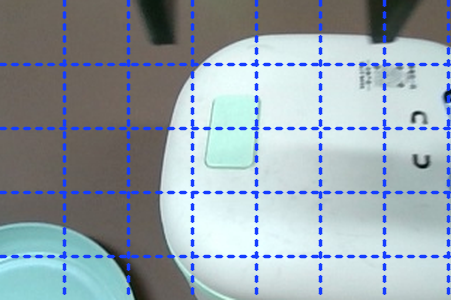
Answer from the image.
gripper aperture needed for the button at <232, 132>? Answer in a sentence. I'd estimate 0.026m.
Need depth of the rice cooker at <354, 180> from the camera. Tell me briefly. Roughly 0.262m from the viewpoint.
